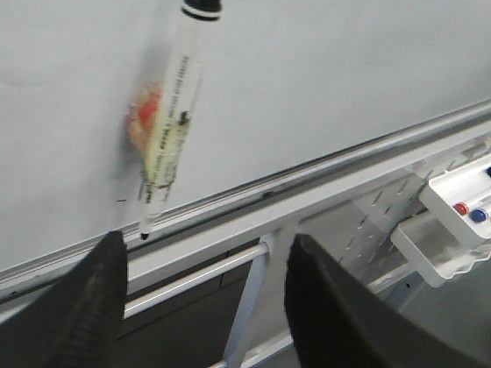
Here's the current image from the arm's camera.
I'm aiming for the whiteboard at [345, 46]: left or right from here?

right

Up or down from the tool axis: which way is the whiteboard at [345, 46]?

up

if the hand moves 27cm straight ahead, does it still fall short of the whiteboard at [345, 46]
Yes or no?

no

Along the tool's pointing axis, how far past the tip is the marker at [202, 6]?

6.8cm

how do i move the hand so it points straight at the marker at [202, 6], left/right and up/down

0.2cm to the left / 6.2cm up

